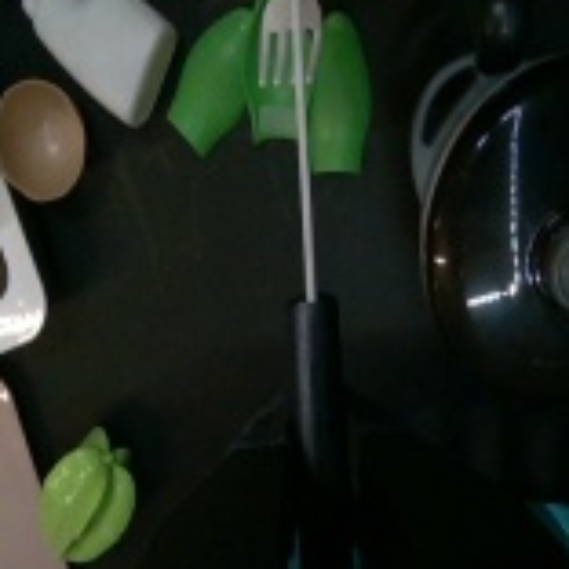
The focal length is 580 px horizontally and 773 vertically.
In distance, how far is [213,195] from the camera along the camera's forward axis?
298 millimetres

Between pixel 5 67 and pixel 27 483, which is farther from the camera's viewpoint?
pixel 27 483

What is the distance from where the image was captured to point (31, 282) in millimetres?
283

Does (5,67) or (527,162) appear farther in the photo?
(5,67)

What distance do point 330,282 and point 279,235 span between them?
32mm

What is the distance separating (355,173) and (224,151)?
66mm

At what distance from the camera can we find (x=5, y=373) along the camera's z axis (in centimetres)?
33.2

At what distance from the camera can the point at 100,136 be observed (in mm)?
296

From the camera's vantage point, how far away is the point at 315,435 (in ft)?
0.371

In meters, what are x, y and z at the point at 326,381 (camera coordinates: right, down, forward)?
(0.008, 0.015, 0.114)

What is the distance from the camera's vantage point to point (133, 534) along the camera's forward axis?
1.131 ft

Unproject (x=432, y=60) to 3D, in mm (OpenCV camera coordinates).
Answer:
(69, -78, 275)

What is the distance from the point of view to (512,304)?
0.229m

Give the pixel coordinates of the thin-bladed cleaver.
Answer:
[308,217]

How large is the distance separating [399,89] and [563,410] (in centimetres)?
15.4

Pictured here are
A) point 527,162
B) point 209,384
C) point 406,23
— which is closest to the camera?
point 527,162

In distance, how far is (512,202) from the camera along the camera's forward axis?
222mm

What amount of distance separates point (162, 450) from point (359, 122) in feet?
0.579
